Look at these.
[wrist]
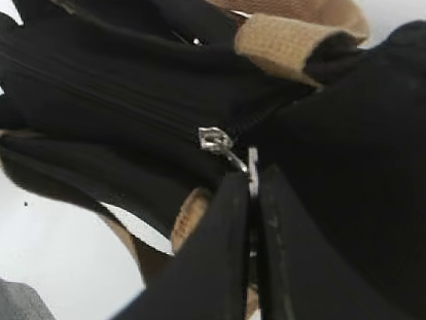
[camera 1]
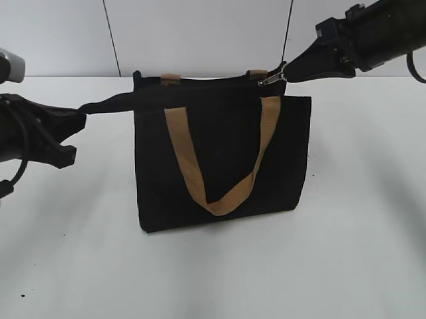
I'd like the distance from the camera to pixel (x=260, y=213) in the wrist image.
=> 10 centimetres.
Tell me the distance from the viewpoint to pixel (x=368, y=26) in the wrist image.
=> 32 centimetres.
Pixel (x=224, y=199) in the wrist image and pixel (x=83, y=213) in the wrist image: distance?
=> 38 centimetres.
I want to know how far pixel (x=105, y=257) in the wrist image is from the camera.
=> 44 centimetres.
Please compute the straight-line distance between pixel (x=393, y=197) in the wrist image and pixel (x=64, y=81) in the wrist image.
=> 17 centimetres.
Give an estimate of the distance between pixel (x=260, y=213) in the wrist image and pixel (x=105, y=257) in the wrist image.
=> 36 centimetres.
